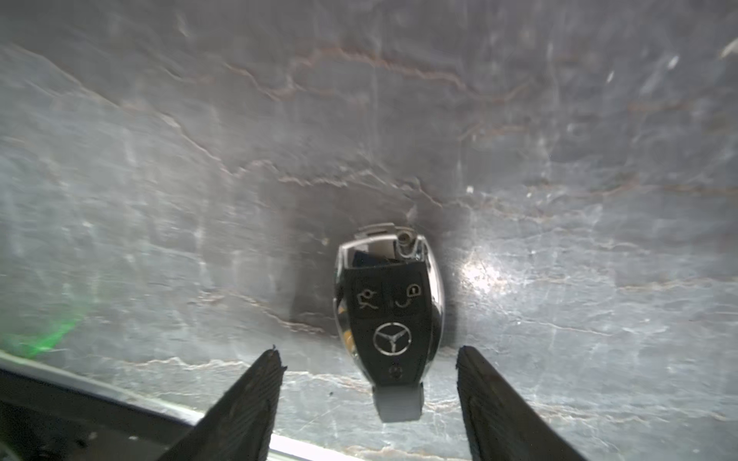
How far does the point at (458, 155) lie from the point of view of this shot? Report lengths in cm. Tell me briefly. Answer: That's 8.2 centimeters.
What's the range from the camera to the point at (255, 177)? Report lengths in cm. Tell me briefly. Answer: Approximately 8.7 centimeters.
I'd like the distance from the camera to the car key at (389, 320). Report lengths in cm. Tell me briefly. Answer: Looks like 8.4 centimeters.
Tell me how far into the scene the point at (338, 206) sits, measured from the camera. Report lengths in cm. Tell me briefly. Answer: About 8.9 centimeters from the camera.
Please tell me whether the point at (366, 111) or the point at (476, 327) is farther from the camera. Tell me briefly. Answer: The farther one is the point at (476, 327).
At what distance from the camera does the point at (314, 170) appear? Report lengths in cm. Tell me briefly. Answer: The camera is 8.6 centimeters from the point at (314, 170).
